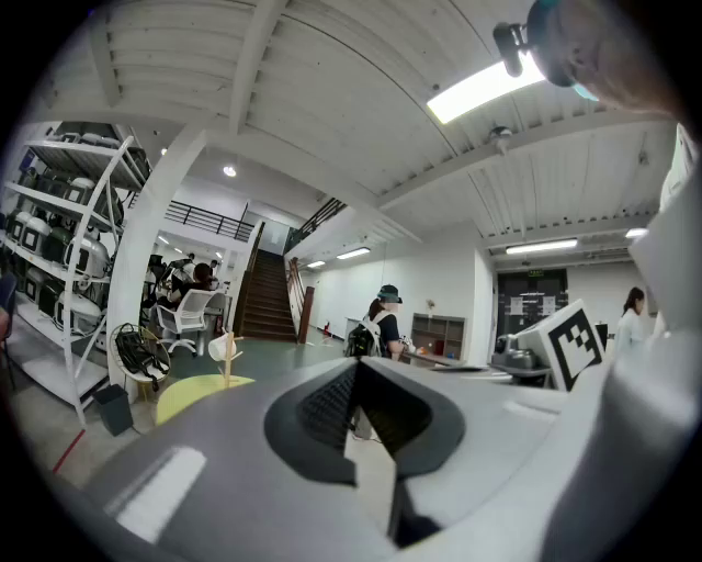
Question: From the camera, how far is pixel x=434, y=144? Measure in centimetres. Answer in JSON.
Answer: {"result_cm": 124.7}

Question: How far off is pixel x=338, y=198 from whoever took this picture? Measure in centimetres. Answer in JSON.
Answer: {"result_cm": 204.9}

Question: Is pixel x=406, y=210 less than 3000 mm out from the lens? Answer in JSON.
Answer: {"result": true}

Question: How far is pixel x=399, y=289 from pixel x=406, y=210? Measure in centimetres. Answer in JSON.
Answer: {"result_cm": 149.6}

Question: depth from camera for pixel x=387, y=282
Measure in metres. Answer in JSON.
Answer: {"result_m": 3.478}

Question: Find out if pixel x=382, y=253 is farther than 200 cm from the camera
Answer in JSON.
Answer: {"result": true}

